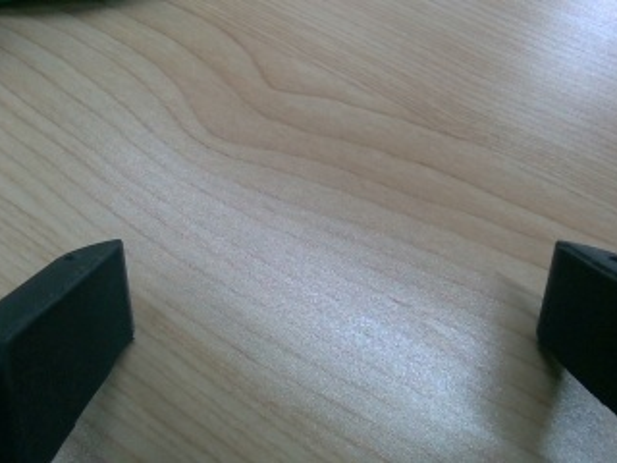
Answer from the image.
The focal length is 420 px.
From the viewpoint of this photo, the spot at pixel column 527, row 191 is 11.8 cm away.
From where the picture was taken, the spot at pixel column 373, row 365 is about 9.7 cm away.
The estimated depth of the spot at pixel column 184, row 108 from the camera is 12.9 cm.
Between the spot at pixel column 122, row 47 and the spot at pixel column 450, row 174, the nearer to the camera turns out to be the spot at pixel column 450, row 174.
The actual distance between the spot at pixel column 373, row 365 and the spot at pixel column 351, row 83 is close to 8.7 cm.
